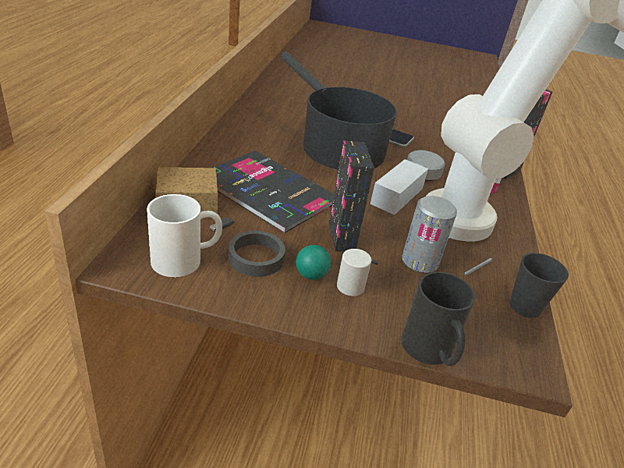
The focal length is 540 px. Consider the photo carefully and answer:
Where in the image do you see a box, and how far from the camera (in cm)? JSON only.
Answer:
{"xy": [350, 195], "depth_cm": 88.0}

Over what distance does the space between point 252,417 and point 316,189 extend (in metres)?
0.698

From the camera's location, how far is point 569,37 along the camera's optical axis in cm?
85.2

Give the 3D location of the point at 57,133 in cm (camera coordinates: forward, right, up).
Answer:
(251.0, -119.1, 46.9)

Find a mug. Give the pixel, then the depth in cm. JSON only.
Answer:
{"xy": [436, 321], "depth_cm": 71.9}

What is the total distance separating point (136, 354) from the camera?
1.131 m

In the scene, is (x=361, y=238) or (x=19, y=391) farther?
(x=19, y=391)

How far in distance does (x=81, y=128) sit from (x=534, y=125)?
213.3 centimetres

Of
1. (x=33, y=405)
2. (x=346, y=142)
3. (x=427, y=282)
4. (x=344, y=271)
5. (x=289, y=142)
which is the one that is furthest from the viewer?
(x=33, y=405)

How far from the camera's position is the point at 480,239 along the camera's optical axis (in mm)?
1023

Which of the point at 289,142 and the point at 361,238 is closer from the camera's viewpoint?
the point at 361,238

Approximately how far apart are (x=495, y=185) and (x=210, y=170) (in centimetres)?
61.4

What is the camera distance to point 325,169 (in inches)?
46.41

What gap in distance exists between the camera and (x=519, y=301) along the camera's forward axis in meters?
0.863

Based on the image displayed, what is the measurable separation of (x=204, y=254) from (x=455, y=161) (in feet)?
1.591

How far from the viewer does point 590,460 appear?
145.9 cm

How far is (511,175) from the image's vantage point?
1.263m

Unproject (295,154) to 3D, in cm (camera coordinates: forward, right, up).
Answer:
(121.9, -3.8, 18.1)

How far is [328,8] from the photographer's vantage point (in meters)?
2.091

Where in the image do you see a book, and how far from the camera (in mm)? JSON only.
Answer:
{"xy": [271, 190], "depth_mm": 1060}
